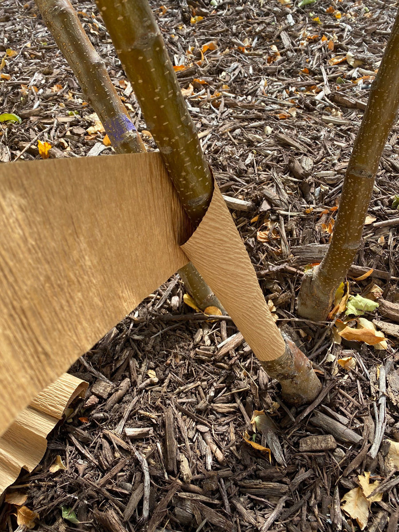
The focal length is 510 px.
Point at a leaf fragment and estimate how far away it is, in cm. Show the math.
Pixel: (361, 335)
Edges: (338, 331), (385, 338)
Size in pixels = √((385 - 338)² + (338 - 331)²) = 48 px
Real size ≈ 5.4 cm
Distance = focal length · real size / size in pixels = 510 · 5.4 / 48 = 57.4 cm
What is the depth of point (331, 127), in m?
0.797
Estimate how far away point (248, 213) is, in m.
0.681
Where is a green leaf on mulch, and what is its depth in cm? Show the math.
Pixel: (359, 305)
Edges: (346, 306), (378, 304)
Size in pixels = √((378 - 346)² + (306 - 304)²) = 32 px
Real size ≈ 3.7 cm
Distance = focal length · real size / size in pixels = 510 · 3.7 / 32 = 59.0 cm
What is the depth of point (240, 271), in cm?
38.2
